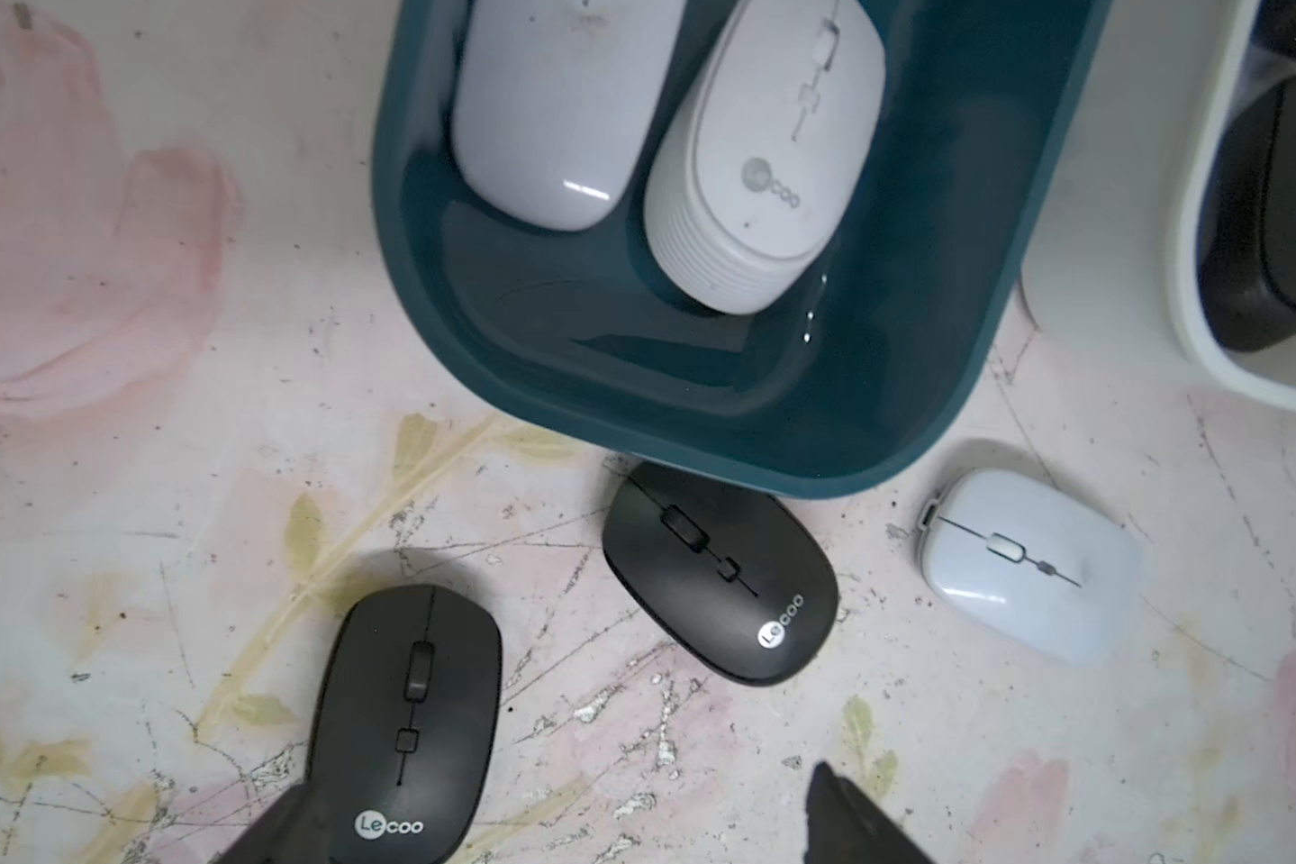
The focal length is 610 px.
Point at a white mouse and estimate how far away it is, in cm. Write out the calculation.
Position in the image: (1028, 561)
Opposite edges: (993, 628), (1061, 493)
Size in pixels = √((1061 - 993)² + (628 - 493)²) = 151 px
Physical size ≈ 5.6 cm
Distance from the camera = focal length · physical size / size in pixels = 610 · 5.6 / 151 = 22.6 cm
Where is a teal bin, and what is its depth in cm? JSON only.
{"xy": [794, 400], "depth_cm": 20.9}
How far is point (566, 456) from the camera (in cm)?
21.3
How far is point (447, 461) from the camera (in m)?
0.205
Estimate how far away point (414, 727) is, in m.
0.189
